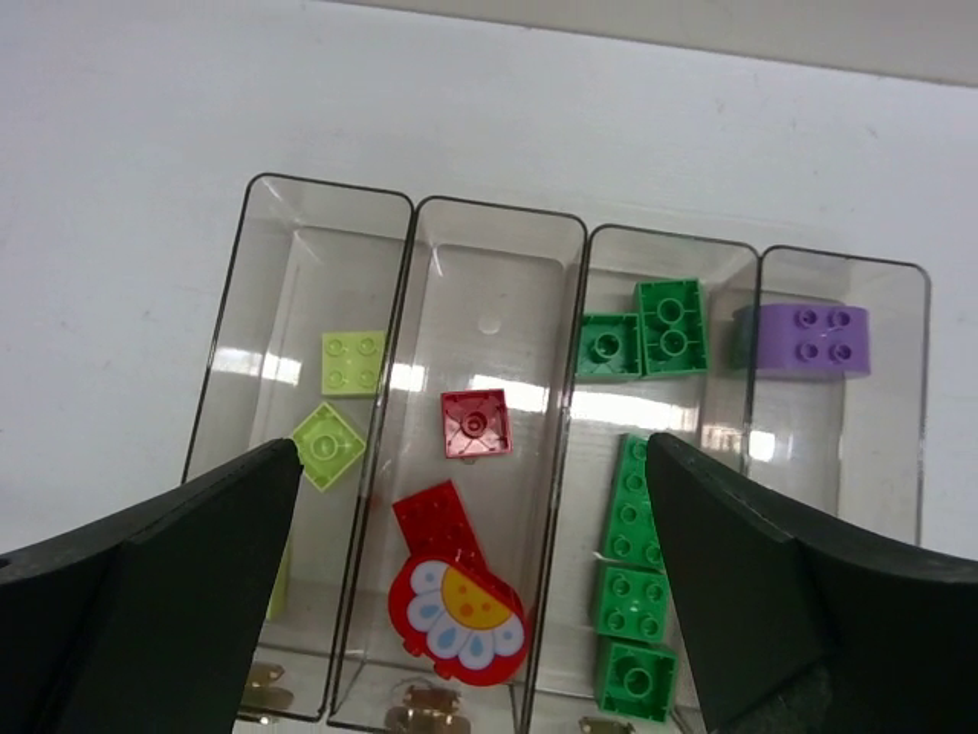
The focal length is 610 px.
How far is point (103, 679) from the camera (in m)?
0.075
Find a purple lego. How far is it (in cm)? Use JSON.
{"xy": [806, 340], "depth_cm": 28.5}
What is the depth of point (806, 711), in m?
0.076
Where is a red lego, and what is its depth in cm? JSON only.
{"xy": [477, 416], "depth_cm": 30.8}
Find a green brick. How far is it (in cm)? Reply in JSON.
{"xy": [670, 305], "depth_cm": 30.7}
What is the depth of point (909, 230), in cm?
33.6
